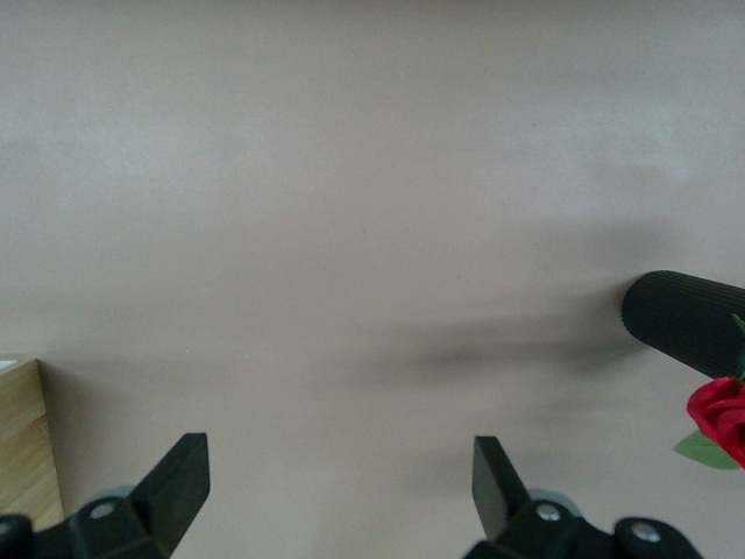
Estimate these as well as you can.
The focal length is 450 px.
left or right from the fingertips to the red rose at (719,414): Right.
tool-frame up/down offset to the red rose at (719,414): Down 2.9 centimeters.
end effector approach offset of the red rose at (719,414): 9.3 centimeters.
